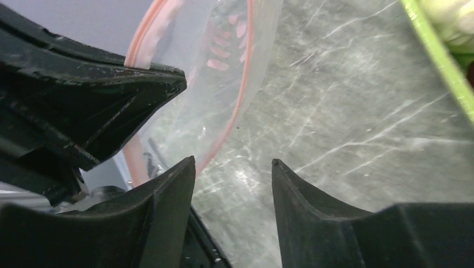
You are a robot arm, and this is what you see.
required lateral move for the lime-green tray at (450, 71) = right
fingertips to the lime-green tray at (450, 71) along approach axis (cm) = 7
